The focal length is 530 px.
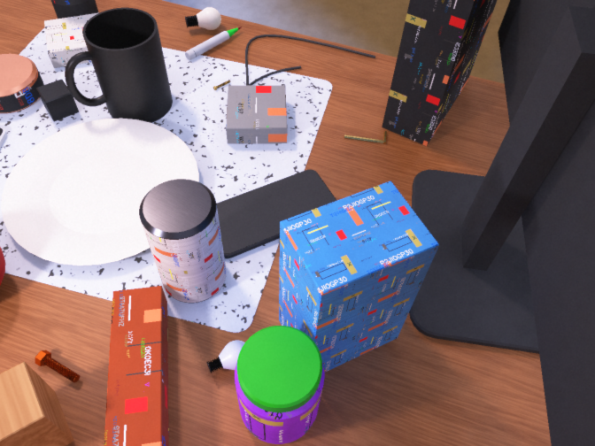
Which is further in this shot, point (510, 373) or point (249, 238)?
point (249, 238)

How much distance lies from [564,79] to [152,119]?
49.0 cm

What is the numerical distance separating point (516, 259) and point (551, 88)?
235 millimetres

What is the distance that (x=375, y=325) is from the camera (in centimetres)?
46.1

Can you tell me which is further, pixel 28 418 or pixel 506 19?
pixel 506 19

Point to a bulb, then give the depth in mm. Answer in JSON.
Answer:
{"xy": [227, 357], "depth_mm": 481}

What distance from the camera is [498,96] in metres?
0.741

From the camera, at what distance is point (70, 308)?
0.530 metres

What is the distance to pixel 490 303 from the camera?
53.7 centimetres

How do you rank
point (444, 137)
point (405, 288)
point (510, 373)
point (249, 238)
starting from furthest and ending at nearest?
point (444, 137) > point (249, 238) > point (510, 373) > point (405, 288)

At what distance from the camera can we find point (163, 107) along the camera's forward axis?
0.684 metres

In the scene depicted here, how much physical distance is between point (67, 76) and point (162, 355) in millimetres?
354

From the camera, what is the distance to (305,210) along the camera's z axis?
1.970ft

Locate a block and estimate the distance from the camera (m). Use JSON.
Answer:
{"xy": [15, 411], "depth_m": 0.399}

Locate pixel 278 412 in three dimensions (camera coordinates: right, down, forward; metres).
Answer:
(-0.014, 0.141, 0.394)

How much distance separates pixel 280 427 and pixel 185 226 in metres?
0.178

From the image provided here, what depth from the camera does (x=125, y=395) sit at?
44.5cm

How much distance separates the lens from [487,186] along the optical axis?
513mm

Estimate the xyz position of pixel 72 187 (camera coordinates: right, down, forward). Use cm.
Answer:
(-26.0, -4.1, 61.4)
